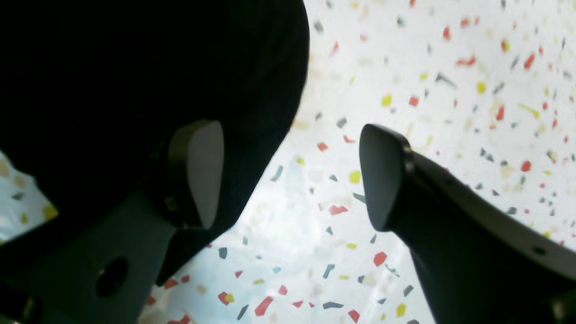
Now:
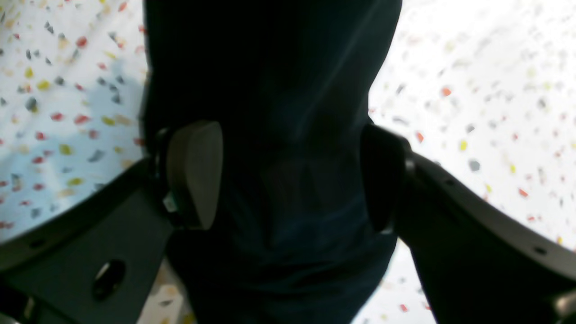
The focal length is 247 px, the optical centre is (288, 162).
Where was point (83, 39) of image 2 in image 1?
out of view
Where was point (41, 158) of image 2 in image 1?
out of view
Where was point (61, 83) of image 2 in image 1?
out of view
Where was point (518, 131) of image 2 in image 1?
out of view
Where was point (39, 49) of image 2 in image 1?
out of view
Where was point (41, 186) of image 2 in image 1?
out of view
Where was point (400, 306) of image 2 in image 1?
[315, 148]
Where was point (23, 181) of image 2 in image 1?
out of view
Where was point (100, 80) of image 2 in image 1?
out of view
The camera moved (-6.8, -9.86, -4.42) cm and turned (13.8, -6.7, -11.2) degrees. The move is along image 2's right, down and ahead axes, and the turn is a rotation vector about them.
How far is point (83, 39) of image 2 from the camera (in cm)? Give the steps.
In image 1: out of view, so can't triangulate
Depth ≈ 25.3 cm
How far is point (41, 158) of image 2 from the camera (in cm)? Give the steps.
In image 1: out of view, so can't triangulate
Depth ≈ 23.6 cm
